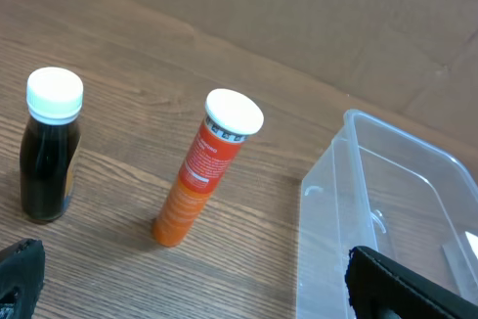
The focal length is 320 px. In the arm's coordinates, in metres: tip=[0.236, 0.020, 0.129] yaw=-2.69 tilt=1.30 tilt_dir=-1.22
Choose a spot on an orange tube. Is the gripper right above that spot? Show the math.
Orange tube: pixel (234, 120)
Spot straight below the gripper: below the picture
Error right in the picture ≈ 0.023 m
Error up in the picture ≈ 0.082 m
Picture right, in the arm's axes = (cos(yaw), sin(yaw)) = (cos(-2.69), sin(-2.69)) = (-0.900, -0.436)
Picture up, in the arm's axes = (-sin(yaw), cos(yaw)) = (0.436, -0.900)
Move = error right × picture right + error up × picture up = 0.023 × (-0.900, -0.436) + 0.082 × (0.436, -0.900) = (0.015, -0.084) m
Goal = tip + move = (0.236, 0.020) + (0.015, -0.084) = (0.251, -0.064) m
Distance to move = √(0.015² + (-0.084)²) = 0.085 m
Lined up (within 0.02 m)? 0.085 ≥ 0.02, so no
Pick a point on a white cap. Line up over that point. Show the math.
White cap: pixel (53, 84)
Spot straight below the gripper: below the picture
Error right in the picture ≈ -0.072 m
Error up in the picture ≈ 0.103 m
Picture right, in the arm's axes = (cos(yaw), sin(yaw)) = (cos(-2.69), sin(-2.69)) = (-0.900, -0.436)
Picture up, in the arm's axes = (-sin(yaw), cos(yaw)) = (0.436, -0.900)
Move = error right × picture right + error up × picture up = -0.072 × (-0.900, -0.436) + 0.103 × (0.436, -0.900) = (0.110, -0.061) m
Goal = tip + move = (0.236, 0.020) + (0.110, -0.061) = (0.346, -0.041) m
Distance to move = √(0.110² + (-0.061)²) = 0.126 m
Already lined up (within 0.02 m)? 0.126 ≥ 0.02, so no
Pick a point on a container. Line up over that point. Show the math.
Container: pixel (392, 199)
Spot straight below the gripper: below the picture
Error right in the picture ≈ 0.287 m
Error up in the picture ≈ 0.184 m
Picture right, in the arm's axes = (cos(yaw), sin(yaw)) = (cos(-2.69), sin(-2.69)) = (-0.900, -0.436)
Picture up, in the arm's axes = (-sin(yaw), cos(yaw)) = (0.436, -0.900)
Move = error right × picture right + error up × picture up = 0.287 × (-0.900, -0.436) + 0.184 × (0.436, -0.900) = (-0.178, -0.291) m
Goal = tip + move = (0.236, 0.020) + (-0.178, -0.291) = (0.058, -0.271) m
Distance to move = √((-0.178)² + (-0.291)²) = 0.341 m
Already lined up (within 0.02 m)? 0.341 ≥ 0.02, so no
